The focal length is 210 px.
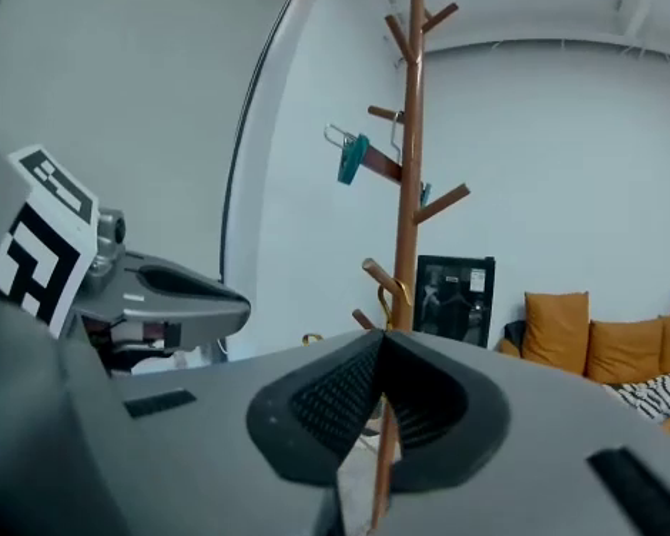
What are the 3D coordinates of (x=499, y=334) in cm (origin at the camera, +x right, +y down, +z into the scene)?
(98.6, 45.9, 109.6)

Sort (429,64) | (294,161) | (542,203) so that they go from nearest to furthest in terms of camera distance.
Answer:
(294,161)
(542,203)
(429,64)

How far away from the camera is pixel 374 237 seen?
132.7 cm

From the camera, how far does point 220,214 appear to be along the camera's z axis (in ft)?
2.627

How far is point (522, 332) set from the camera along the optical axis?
968 millimetres

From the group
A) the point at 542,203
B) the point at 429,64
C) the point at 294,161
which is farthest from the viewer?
the point at 429,64

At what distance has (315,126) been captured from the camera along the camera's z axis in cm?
79.0

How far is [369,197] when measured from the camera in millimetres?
1228

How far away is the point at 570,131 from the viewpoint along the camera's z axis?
2.154 ft

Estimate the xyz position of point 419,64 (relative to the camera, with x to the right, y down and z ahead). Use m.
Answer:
(0.133, -0.353, 0.253)

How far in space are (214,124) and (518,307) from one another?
5.867 feet

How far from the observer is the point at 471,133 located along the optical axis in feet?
3.565

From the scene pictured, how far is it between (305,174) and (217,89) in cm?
50.8

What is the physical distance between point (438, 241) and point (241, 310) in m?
1.392

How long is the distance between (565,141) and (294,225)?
165.1 cm

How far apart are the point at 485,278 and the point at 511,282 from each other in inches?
16.38

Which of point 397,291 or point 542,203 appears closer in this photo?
point 397,291

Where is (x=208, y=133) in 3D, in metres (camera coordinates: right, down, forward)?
(-0.500, -0.475, 0.685)

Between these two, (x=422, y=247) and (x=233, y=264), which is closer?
(x=233, y=264)

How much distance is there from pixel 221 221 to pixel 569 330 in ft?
5.723

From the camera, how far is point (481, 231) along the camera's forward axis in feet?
3.728

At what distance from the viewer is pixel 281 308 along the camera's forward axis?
0.810 m

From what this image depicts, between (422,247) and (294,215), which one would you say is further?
(422,247)
